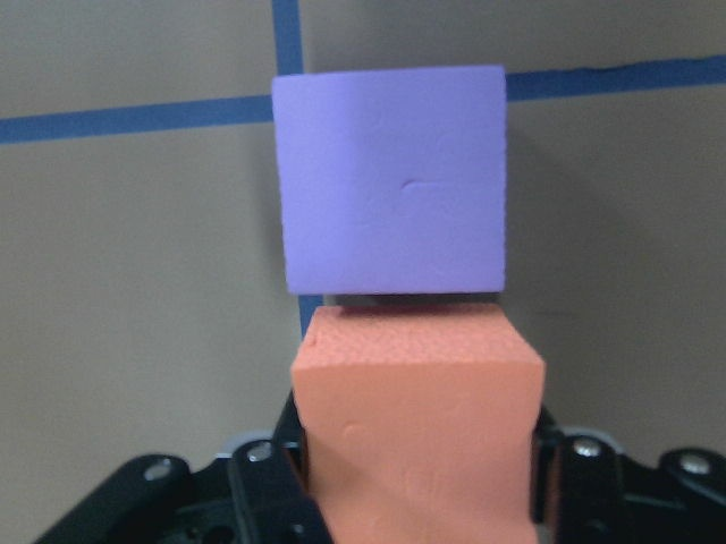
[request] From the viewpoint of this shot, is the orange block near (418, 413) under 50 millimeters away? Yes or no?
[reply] No.
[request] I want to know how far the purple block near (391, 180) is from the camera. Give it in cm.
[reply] 13.9
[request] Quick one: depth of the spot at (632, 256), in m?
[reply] 0.198
